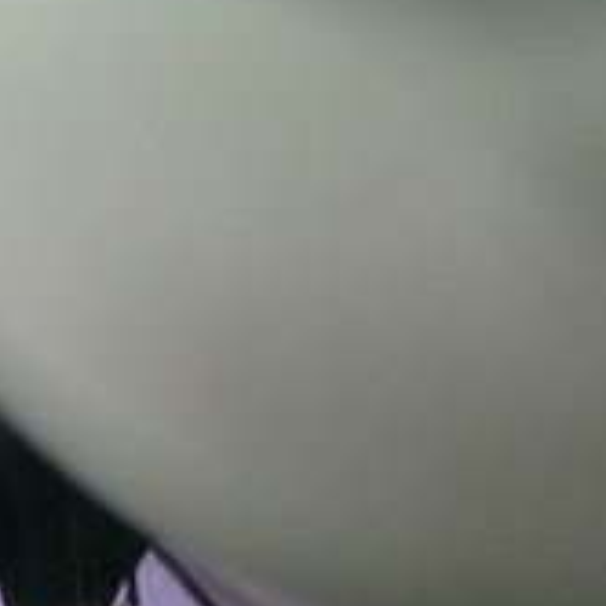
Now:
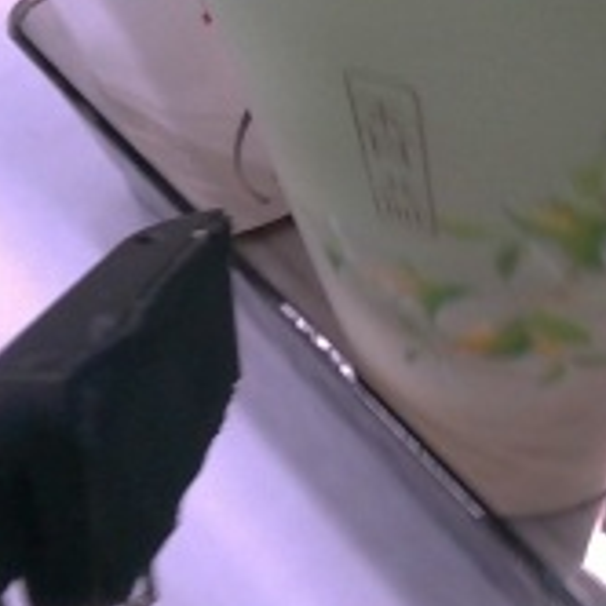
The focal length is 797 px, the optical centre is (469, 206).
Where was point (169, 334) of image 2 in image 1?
on the gripper
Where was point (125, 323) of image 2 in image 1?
on the gripper
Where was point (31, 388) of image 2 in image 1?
on the gripper
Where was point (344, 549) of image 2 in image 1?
out of view
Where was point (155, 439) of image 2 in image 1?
on the gripper
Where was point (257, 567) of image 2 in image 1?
out of view
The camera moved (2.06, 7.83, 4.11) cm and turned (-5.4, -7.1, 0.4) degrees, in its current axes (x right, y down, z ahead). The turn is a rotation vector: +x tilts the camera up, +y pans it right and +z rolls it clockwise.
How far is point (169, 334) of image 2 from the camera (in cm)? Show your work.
Match in image 1: it moves with the camera, so can't triangulate
Estimated depth ~ 7.6 cm
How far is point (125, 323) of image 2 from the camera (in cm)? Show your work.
Match in image 1: it moves with the camera, so can't triangulate
Estimated depth ~ 7.0 cm
